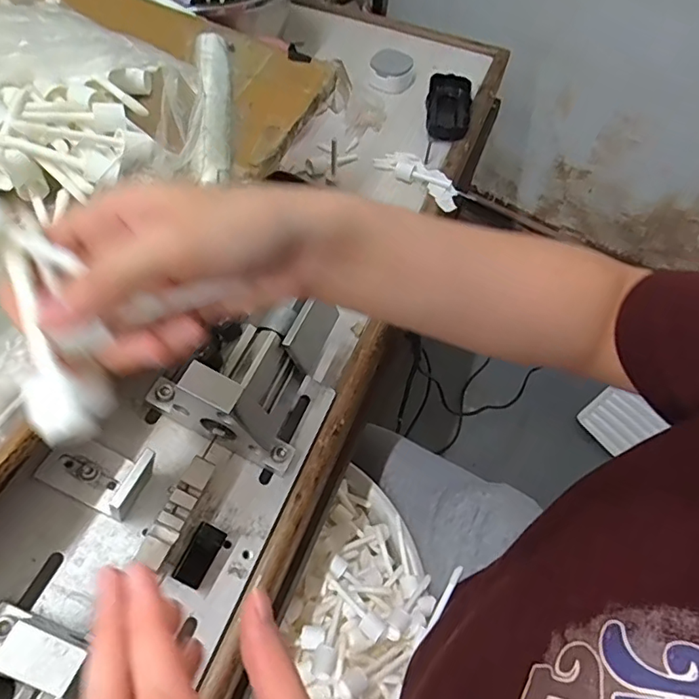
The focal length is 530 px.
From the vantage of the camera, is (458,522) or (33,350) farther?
(458,522)

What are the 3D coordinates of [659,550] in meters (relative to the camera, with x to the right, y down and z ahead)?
(0.129, 0.083, 0.219)

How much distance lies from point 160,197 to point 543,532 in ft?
0.89

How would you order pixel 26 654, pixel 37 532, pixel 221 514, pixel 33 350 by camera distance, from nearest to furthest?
pixel 33 350
pixel 26 654
pixel 37 532
pixel 221 514

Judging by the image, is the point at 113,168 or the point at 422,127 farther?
the point at 422,127

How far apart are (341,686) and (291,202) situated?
39.6 centimetres

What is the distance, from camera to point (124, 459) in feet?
1.14

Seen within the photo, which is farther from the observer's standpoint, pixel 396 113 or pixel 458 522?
pixel 396 113

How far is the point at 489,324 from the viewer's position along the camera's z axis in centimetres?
30.5

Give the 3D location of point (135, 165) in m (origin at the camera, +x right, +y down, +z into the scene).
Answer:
(-0.149, -0.128, 0.366)

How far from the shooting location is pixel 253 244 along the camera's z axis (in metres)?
0.21

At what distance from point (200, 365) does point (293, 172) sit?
13.43 inches

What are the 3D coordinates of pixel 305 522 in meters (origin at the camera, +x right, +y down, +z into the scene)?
(-0.033, 0.127, 0.389)

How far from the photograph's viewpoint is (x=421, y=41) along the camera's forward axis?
31.25 inches

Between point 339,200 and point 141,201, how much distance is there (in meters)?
0.08

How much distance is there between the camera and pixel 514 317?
0.30m

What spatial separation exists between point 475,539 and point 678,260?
117.6cm

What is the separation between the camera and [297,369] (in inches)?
14.88

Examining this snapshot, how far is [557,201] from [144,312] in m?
1.50

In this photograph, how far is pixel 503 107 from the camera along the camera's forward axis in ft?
4.96

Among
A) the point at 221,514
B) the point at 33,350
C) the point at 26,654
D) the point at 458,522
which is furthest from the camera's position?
the point at 458,522

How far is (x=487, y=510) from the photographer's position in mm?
523

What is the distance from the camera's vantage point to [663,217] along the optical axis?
1.29 m
